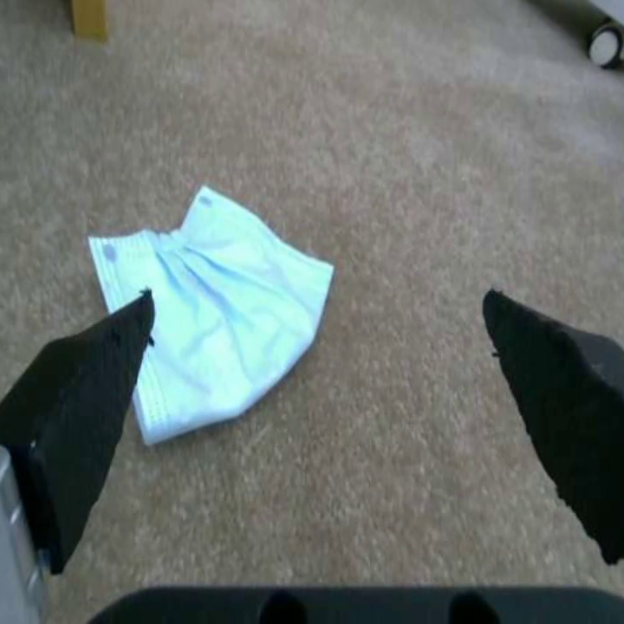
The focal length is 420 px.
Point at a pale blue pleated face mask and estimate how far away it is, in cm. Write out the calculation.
Location: (239, 297)
Endpoints: (190, 208), (254, 402)
Size in the image = sqrt((254 - 190)^2 + (402 - 208)^2) = 204 px
True size: about 10.2 cm
Distance = focal length * true size / size in the image = 420 * 10.2 / 204 = 21.0 cm
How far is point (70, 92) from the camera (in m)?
0.310
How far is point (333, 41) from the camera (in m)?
0.487
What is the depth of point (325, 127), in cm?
37.7
